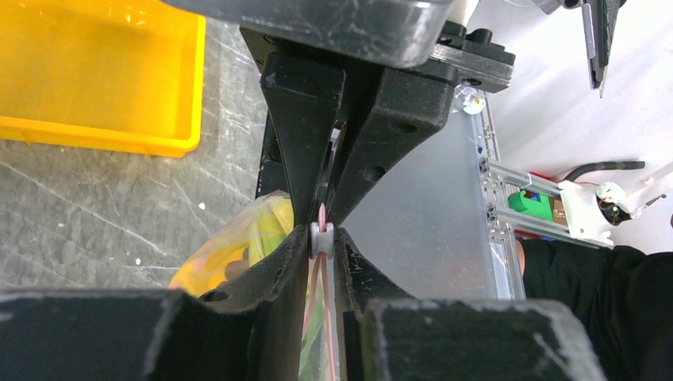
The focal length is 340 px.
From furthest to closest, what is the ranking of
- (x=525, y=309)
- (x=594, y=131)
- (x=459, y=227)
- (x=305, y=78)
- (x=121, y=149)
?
(x=594, y=131)
(x=459, y=227)
(x=121, y=149)
(x=305, y=78)
(x=525, y=309)

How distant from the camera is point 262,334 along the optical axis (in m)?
0.059

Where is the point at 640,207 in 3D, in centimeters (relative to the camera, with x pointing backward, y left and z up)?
(-77.9, -70.2, -3.4)

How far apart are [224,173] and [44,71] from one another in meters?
0.267

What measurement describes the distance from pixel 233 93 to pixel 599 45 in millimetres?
569

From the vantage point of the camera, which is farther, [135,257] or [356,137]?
[135,257]

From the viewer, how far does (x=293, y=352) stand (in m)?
0.103

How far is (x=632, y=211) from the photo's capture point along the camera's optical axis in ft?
2.596

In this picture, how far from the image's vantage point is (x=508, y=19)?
96.6 cm

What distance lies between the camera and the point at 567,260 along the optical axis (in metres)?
0.868

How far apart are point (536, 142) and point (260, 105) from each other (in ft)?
5.094

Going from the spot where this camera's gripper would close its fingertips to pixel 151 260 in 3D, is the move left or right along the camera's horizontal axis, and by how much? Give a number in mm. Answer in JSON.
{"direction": "left", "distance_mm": 228}

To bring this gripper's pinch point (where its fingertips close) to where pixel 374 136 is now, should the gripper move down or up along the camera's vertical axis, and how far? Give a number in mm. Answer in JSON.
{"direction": "up", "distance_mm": 35}

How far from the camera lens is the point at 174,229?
1.502 feet

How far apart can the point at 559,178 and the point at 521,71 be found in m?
1.158

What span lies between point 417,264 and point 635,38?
1.136 m

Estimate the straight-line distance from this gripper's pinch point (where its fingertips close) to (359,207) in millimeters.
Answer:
457

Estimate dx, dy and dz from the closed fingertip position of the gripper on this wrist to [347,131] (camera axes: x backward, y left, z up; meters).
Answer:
(0.027, -0.010, 0.039)

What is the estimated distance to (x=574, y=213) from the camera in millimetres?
845

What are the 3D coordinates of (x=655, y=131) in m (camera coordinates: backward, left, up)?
(-1.572, -1.481, 0.284)

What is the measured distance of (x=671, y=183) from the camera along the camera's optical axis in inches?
28.20

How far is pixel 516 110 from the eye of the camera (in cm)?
141.0

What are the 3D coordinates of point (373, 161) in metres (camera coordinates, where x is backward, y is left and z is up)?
(-0.122, -0.013, 0.011)

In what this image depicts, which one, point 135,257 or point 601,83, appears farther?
point 601,83

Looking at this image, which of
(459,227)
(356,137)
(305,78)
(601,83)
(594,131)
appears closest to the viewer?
(305,78)

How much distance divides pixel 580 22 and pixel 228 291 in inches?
51.49

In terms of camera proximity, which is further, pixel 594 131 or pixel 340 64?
pixel 594 131
